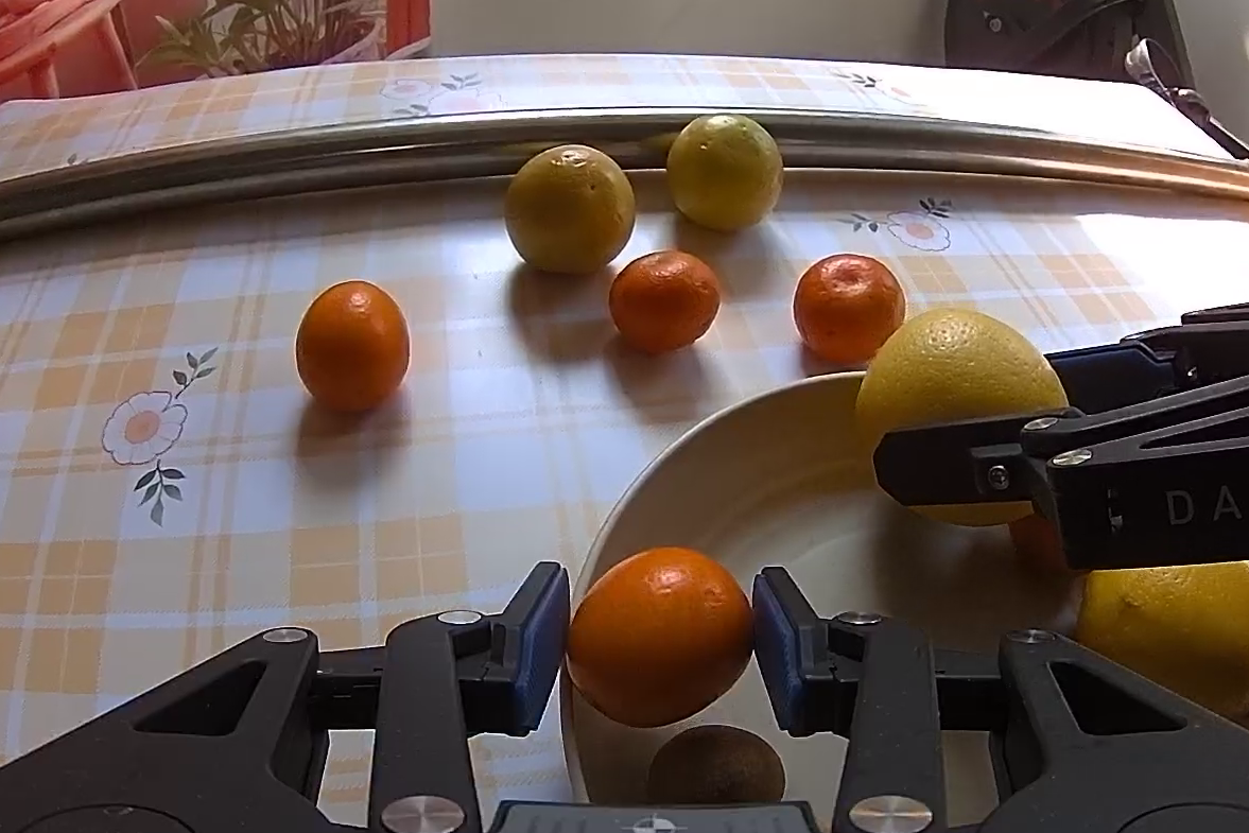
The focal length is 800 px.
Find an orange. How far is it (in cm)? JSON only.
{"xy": [661, 634], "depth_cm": 13.0}
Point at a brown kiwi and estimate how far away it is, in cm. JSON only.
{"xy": [716, 763], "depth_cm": 15.3}
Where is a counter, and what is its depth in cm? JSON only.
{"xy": [35, 527], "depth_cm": 18.4}
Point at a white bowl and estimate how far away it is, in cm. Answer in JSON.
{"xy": [672, 485], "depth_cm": 19.8}
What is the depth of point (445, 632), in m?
0.099
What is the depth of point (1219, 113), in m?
1.043
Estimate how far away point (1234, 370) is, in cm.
16.4
